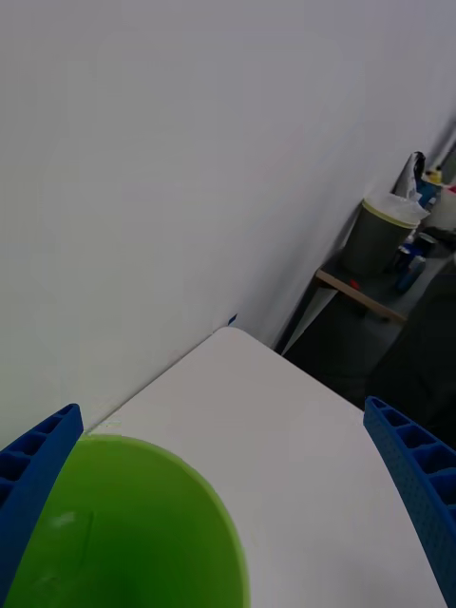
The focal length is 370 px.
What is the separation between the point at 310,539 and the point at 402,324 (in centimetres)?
91.3

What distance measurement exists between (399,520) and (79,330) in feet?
1.590

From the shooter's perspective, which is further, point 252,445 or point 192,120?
point 252,445

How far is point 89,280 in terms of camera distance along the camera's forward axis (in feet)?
1.040

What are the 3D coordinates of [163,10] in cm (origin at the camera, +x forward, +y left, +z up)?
(23.1, 3.9, 18.4)

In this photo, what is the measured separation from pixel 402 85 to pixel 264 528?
916 millimetres

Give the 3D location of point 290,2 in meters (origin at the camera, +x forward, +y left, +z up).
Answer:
(0.333, -0.057, 0.274)

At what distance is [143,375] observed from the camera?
1.726 feet

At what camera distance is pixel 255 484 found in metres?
0.483

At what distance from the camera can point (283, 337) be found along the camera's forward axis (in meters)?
1.407

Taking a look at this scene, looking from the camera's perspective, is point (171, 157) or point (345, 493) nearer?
point (171, 157)

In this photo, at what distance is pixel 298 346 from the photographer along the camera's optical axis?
2.027 m

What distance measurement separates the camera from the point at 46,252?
0.261m

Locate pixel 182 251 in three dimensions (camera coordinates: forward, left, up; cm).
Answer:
(42.4, 5.0, 6.2)

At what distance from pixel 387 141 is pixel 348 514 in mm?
963

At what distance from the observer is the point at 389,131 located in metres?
0.997

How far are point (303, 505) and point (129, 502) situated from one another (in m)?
0.291

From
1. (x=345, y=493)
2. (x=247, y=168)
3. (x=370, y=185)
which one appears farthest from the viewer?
(x=370, y=185)

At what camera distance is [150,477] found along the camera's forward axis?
0.256 meters

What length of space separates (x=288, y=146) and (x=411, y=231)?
2.991 feet

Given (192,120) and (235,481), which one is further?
(235,481)

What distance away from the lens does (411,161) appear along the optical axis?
1734 millimetres

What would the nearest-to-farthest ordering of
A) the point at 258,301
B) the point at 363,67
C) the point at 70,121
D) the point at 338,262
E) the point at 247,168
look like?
the point at 70,121, the point at 247,168, the point at 363,67, the point at 258,301, the point at 338,262
